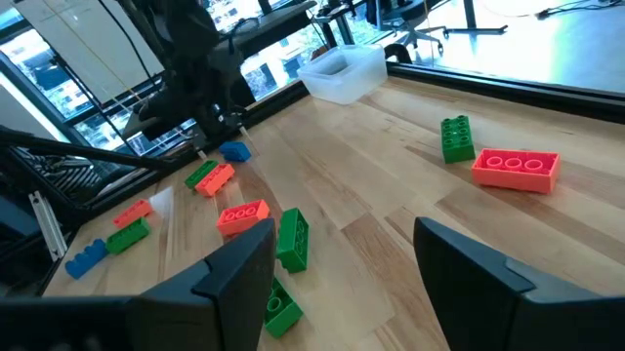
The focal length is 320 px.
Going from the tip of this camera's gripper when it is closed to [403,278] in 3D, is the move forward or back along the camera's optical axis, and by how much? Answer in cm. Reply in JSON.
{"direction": "forward", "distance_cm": 15.8}

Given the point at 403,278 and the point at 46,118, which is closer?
the point at 403,278

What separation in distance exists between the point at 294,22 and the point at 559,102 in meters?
0.950

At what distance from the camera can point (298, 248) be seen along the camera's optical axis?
32.1 cm

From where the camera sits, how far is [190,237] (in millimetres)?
461

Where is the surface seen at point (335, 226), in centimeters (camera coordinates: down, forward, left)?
(5.5, 35.2, -1.9)

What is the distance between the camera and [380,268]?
0.284m

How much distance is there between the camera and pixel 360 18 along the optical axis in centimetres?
336.1

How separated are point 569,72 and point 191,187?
238.3cm

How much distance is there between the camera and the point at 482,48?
2.764 meters

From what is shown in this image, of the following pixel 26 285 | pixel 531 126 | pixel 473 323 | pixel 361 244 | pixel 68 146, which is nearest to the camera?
pixel 473 323

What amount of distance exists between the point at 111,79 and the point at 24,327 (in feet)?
12.073

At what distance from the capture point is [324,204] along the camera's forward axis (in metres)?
0.393

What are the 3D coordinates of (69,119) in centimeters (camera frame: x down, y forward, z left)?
(-57.3, 314.5, 248.4)

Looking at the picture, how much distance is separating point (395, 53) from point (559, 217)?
0.513 m

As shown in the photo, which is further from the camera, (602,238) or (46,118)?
(46,118)

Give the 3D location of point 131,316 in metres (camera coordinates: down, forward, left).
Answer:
(0.017, 0.038, 0.022)

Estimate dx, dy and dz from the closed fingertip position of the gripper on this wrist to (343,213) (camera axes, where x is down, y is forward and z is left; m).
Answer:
(0.023, 0.256, -0.018)

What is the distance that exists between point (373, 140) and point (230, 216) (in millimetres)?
226

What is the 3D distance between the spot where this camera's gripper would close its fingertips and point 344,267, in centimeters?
20.5

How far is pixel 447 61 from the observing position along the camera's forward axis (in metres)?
2.847

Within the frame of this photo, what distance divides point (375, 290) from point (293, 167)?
27.3 cm

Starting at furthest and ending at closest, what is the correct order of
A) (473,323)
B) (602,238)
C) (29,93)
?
(29,93)
(602,238)
(473,323)

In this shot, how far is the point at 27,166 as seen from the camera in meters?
0.608

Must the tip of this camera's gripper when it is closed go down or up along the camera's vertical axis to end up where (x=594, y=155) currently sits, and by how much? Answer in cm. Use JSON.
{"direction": "up", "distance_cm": 3.8}

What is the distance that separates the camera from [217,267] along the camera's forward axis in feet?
0.233

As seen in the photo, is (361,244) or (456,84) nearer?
(361,244)
